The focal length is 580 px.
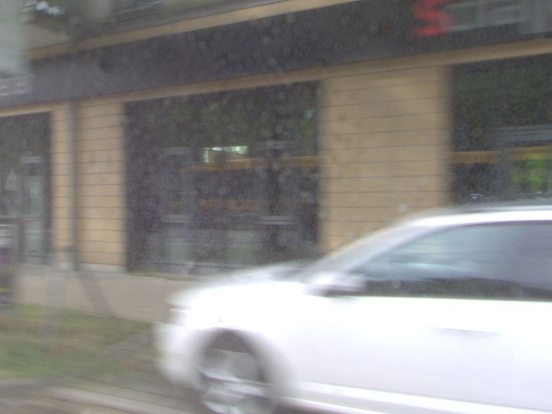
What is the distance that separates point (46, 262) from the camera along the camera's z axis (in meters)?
11.3

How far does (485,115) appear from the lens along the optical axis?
16324mm

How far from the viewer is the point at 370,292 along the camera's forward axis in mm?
3567

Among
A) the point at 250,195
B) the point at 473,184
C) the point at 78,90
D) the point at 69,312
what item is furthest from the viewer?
the point at 473,184

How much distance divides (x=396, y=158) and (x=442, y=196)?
0.77 metres

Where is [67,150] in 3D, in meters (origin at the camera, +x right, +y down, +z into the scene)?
(-3.96, -1.04, 10.53)

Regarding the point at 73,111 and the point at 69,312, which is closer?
the point at 69,312

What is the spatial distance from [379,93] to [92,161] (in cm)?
517

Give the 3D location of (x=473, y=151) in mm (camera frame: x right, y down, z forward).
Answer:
(6255, -1739, 20245)

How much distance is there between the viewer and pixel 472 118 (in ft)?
55.1

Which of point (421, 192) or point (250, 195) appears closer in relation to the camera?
point (421, 192)

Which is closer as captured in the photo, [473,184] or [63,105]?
[63,105]

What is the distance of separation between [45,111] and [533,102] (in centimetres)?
1204

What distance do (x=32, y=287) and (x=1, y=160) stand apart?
4453 millimetres

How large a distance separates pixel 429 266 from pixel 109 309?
12.7ft

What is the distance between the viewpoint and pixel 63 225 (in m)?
10.6

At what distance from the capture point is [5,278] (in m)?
5.03

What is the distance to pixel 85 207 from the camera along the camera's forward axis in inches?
408

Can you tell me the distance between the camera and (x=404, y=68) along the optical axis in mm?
8304

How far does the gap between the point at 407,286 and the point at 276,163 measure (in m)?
14.8

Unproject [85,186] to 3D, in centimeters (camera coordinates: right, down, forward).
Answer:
(-356, -38, 1040)

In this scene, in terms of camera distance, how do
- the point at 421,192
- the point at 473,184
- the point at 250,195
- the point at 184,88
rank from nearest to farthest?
the point at 421,192 → the point at 184,88 → the point at 250,195 → the point at 473,184

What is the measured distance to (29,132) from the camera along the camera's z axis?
1432 cm
